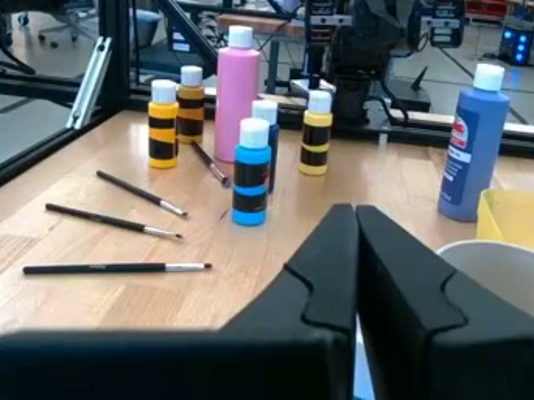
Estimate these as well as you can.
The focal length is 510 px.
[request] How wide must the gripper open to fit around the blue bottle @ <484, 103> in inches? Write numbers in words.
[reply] two inches
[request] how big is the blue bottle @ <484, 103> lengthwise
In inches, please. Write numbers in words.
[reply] six inches
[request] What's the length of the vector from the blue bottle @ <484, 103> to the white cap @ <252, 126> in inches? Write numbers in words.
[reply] nine inches
